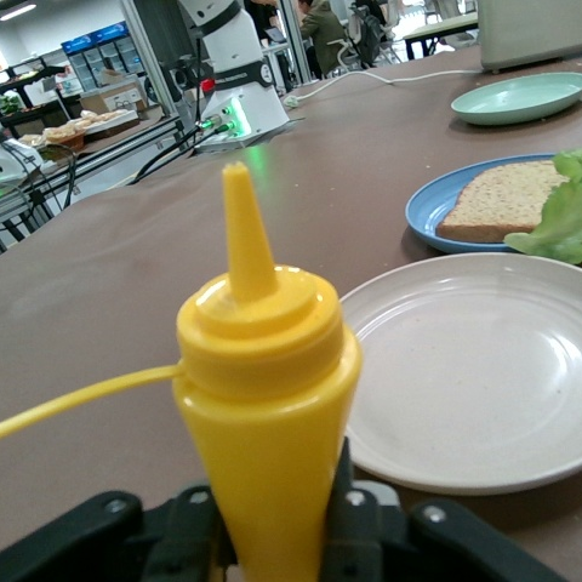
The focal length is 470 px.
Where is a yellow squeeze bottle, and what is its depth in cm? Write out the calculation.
Location: (272, 358)
Edges: (182, 360), (352, 394)
Size in pixels = √((352 - 182)² + (394 - 360)²) = 173 px
Actual size ≈ 3.5 cm
Distance = focal length × actual size / size in pixels = 470 × 3.5 / 173 = 9.5 cm
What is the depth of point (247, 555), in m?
0.12
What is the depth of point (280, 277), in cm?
9.7
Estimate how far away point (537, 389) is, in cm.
25.6
